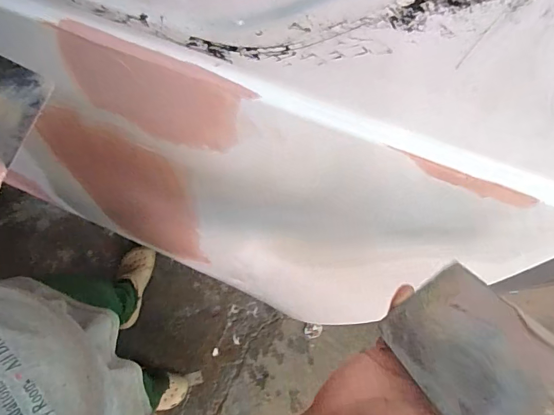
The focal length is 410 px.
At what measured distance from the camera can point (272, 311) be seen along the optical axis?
1.435 metres

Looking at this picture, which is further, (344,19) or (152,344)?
(152,344)

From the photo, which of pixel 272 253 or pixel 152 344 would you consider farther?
pixel 152 344

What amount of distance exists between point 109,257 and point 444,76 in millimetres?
1421

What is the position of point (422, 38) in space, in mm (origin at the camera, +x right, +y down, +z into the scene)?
(94, -109, 276)

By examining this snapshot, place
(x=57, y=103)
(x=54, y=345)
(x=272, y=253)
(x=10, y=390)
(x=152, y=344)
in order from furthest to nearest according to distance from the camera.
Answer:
(x=152, y=344) → (x=272, y=253) → (x=57, y=103) → (x=54, y=345) → (x=10, y=390)

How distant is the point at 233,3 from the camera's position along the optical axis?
1.020 ft

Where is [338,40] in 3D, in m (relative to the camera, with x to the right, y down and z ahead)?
(0.042, -0.118, 0.296)

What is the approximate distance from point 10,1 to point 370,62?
334 millimetres

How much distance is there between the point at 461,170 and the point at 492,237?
91mm

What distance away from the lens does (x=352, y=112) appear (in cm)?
33.3

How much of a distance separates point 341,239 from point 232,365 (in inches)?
41.47

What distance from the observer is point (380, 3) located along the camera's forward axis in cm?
26.6

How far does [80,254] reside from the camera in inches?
57.93

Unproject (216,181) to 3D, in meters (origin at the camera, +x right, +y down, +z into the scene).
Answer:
(-0.073, -0.030, 0.486)

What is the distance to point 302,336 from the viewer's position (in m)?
1.421

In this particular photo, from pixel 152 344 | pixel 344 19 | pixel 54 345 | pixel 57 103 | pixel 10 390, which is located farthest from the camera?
pixel 152 344

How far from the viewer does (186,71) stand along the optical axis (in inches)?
13.98

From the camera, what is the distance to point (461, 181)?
342 mm

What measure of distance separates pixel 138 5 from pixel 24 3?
0.402 feet

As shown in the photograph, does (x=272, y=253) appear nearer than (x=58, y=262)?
Yes

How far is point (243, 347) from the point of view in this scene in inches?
54.82

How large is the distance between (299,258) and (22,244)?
52.17 inches
